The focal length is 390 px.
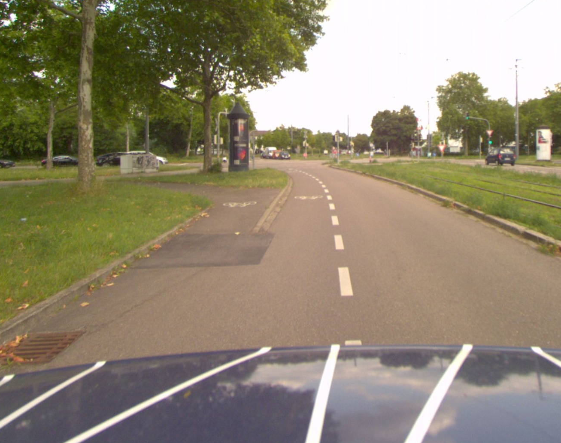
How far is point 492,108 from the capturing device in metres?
71.3

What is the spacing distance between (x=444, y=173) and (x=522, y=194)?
37.9 feet

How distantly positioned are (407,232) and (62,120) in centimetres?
5801

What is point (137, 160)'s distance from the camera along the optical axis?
31.3m

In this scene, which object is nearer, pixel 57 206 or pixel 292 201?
pixel 57 206

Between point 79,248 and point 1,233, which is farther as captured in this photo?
point 1,233

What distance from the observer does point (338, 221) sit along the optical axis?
8.89 m

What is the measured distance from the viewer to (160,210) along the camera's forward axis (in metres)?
10.1

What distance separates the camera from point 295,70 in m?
20.8

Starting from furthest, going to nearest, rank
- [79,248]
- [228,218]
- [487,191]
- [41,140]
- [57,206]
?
1. [41,140]
2. [487,191]
3. [57,206]
4. [228,218]
5. [79,248]

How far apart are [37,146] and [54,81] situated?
29.2m

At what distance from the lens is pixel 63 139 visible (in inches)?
2395

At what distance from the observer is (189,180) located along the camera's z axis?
19.3 m

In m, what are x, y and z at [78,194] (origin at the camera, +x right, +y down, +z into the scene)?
(-5.46, -0.85, 11.75)

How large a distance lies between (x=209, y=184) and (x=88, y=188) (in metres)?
5.86

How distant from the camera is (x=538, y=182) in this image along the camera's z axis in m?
15.8

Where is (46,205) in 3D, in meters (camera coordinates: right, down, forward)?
(-5.77, -0.50, 10.88)

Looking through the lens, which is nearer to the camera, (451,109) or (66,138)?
(66,138)

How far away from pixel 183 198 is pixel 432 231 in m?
7.65

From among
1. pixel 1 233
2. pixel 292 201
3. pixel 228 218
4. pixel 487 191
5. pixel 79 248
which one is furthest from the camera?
pixel 487 191

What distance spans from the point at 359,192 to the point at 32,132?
181 feet

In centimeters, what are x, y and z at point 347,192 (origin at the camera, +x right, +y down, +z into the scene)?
(255, -107, 1435)

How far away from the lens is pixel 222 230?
8603 mm
